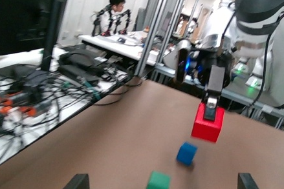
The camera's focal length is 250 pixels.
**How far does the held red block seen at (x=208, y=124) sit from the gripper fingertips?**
401 mm.

